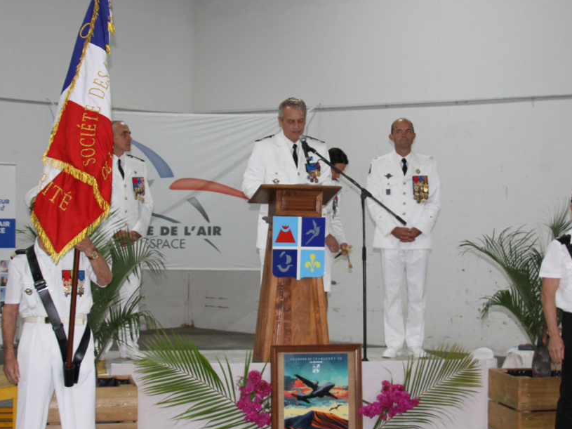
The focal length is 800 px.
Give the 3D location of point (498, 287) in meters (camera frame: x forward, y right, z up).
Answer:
(9.24, 2.47, -0.85)

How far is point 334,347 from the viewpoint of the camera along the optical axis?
17.2ft

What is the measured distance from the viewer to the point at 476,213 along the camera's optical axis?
31.0 feet

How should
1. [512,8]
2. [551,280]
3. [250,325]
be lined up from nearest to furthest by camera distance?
[551,280], [512,8], [250,325]

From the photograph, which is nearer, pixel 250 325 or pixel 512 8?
pixel 512 8

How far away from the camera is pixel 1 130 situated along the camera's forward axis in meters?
10.00

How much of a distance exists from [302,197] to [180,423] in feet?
5.46

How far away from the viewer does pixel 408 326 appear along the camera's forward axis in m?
6.38

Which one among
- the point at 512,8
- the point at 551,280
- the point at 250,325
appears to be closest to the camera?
the point at 551,280

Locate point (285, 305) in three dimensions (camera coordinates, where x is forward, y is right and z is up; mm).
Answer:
(5338, -4, -609)

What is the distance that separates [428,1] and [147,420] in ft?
21.7

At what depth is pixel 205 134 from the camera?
394 inches

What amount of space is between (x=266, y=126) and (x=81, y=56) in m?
5.62

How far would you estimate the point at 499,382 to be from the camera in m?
5.33

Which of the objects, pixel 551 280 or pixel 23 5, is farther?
pixel 23 5

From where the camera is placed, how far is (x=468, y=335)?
935 centimetres

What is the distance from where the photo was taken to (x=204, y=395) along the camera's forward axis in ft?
17.0

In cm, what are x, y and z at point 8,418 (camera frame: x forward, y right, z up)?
(570, -197, -144)

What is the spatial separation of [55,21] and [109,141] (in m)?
6.61

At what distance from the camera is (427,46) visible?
9759 mm

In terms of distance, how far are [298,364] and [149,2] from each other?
7.47 meters

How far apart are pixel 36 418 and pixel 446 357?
2.72 meters

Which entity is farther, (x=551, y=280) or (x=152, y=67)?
(x=152, y=67)
